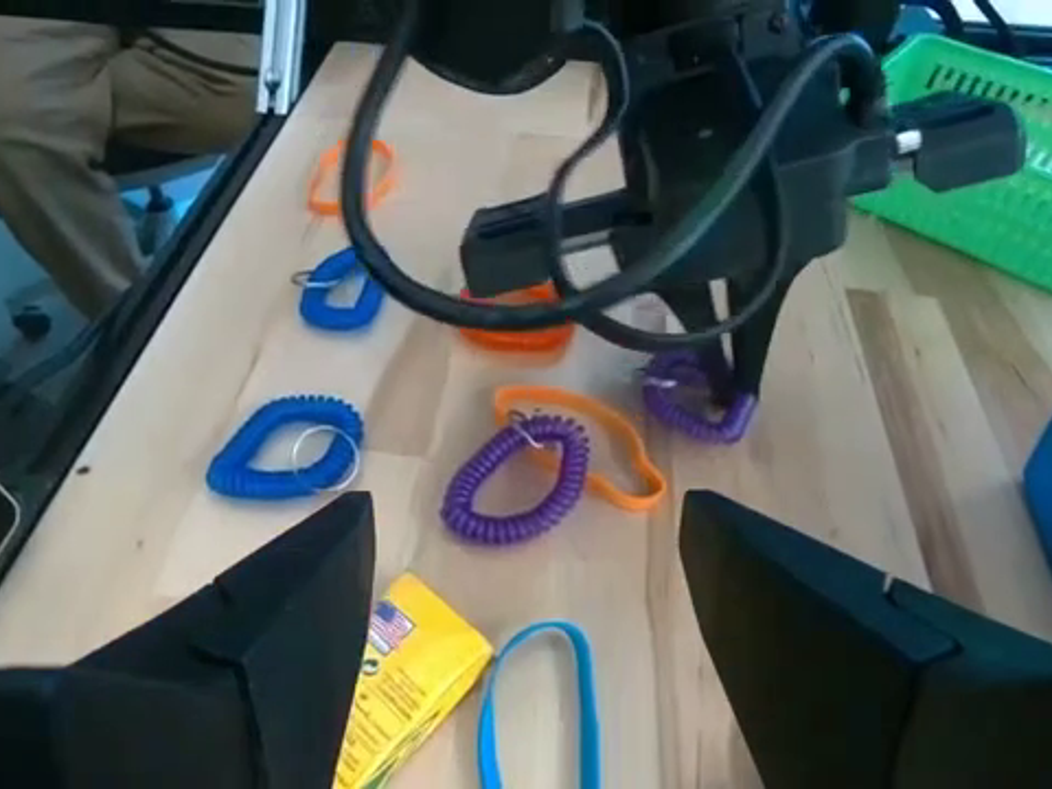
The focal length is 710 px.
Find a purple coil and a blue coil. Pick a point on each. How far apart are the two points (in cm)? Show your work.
Purple coil: at (496, 529), depth ≈ 24.6 cm
Blue coil: at (237, 481), depth ≈ 25.6 cm
Gap in the image plane ≈ 9.4 cm
Depth gap = 25.6 − 24.6 = 1.0 cm
Distance = √(gap in the image plane² + depth gap²) = √(9.4² + 1.0²) = 9.5 cm
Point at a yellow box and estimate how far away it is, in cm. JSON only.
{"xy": [428, 654], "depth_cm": 21.2}
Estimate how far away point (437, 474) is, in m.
0.270
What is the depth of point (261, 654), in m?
0.062
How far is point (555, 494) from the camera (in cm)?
25.3
